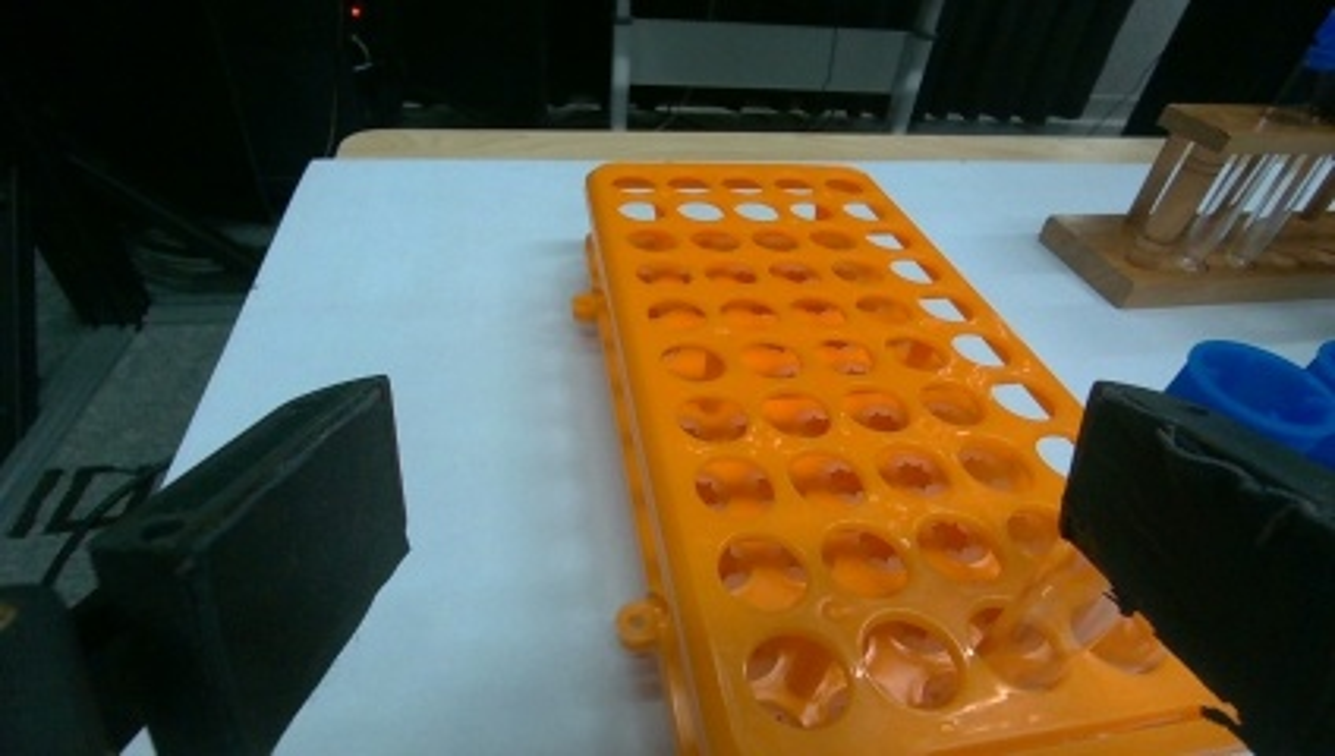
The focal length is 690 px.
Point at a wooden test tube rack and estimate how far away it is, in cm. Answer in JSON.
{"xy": [1157, 256], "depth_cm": 32.3}
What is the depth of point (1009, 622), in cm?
13.5
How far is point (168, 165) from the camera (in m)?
1.168
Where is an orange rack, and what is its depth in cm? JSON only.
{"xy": [851, 423], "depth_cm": 17.6}
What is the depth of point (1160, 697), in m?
0.125
